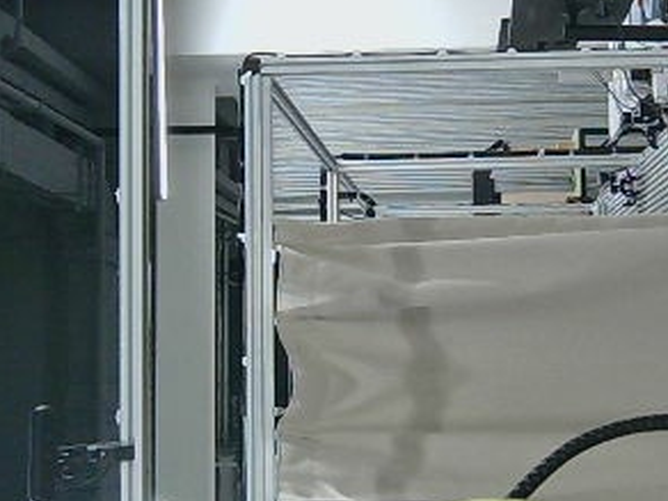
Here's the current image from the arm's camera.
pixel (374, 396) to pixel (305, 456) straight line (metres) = 0.17
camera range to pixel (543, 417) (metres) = 1.90
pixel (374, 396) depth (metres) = 1.96
